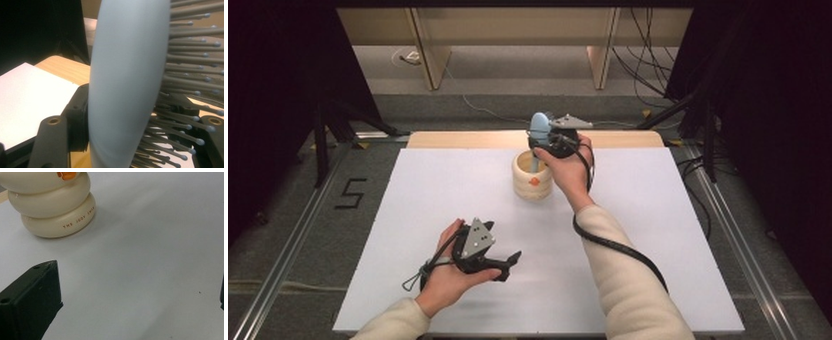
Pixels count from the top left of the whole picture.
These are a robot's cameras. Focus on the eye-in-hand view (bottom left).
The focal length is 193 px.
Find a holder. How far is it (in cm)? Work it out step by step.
Pixel: (48, 193)
Edge pixels: (8, 193), (90, 193)
Apparent size = 90 - 8 = 82 px
True size ≈ 9.5 cm
Depth = focal length × true size / apparent size = 193 × 9.5 / 82 = 22.4 cm
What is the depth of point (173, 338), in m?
0.161
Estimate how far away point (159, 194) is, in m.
0.312
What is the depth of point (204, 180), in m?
0.329
